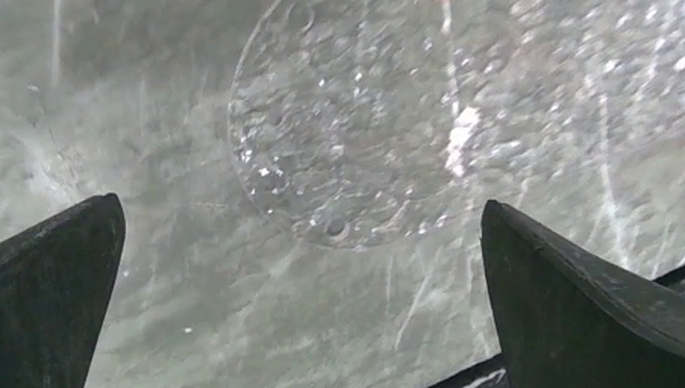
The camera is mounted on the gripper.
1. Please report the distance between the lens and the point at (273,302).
Approx. 266 mm
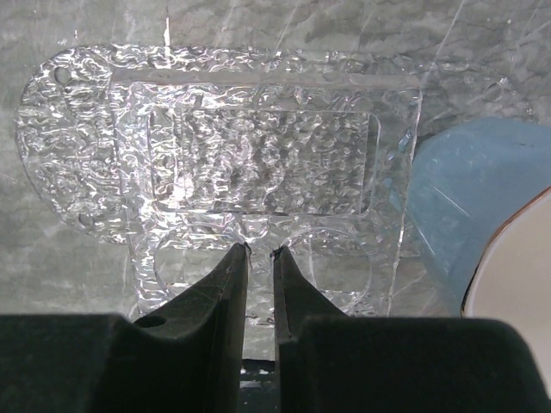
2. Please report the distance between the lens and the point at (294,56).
Approx. 194 mm
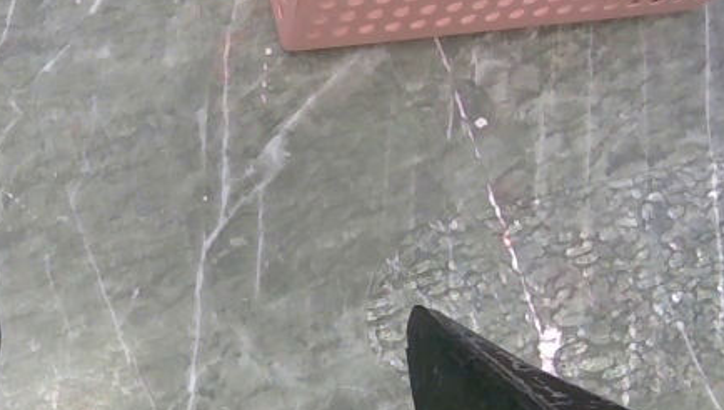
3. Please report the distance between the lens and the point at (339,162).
Approx. 402 mm
